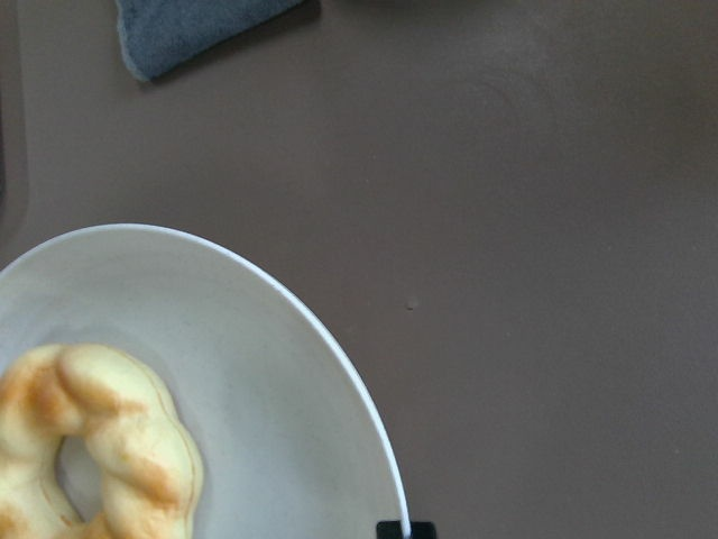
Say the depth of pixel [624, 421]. around 21 cm
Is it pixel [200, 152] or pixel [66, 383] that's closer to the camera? pixel [66, 383]
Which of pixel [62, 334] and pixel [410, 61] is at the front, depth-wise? pixel [62, 334]
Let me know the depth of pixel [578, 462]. around 22 cm
